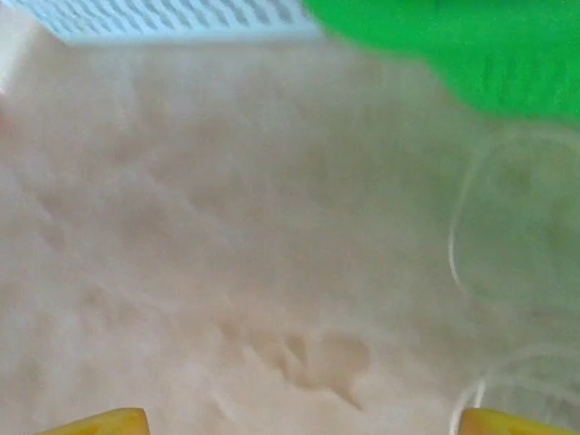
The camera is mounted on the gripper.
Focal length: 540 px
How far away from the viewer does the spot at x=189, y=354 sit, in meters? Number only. 0.25
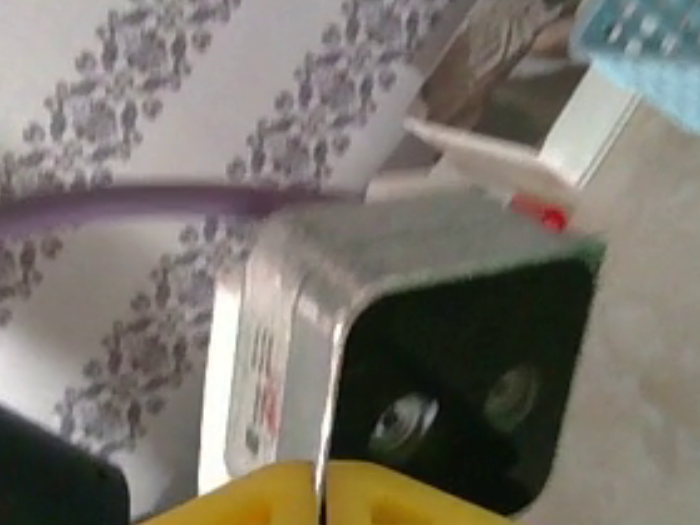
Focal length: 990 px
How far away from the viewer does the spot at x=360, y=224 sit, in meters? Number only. 0.13
